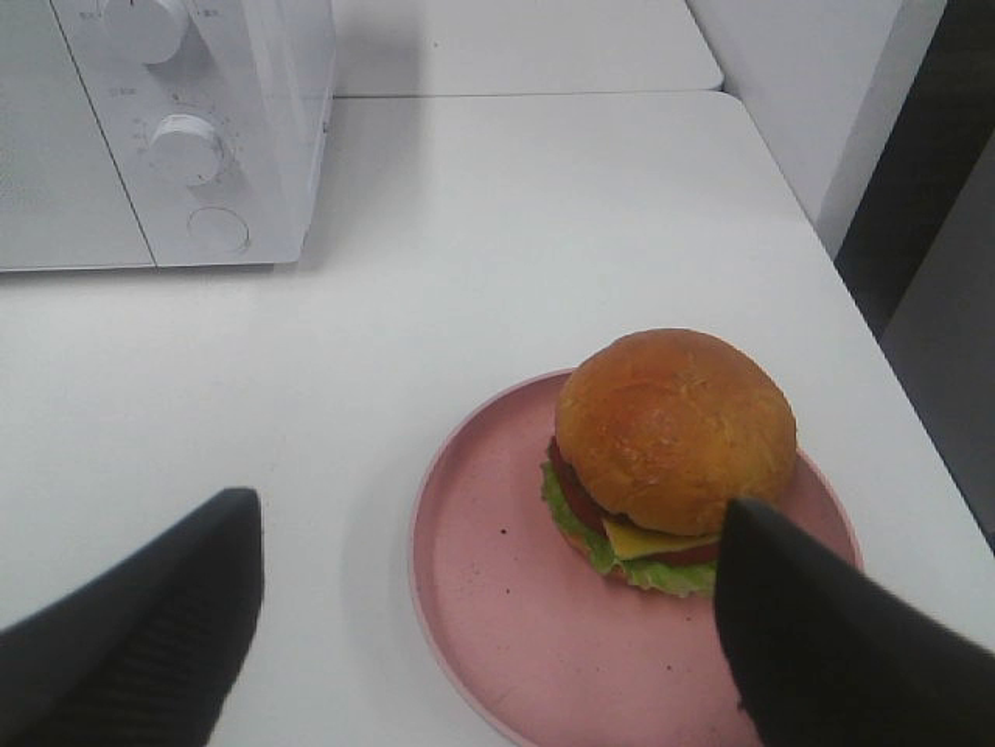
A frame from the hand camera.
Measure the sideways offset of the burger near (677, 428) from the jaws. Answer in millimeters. 77 mm right.
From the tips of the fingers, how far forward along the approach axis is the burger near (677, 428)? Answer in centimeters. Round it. Approx. 18 cm.
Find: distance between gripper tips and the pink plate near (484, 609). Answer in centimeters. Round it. Approx. 25 cm.
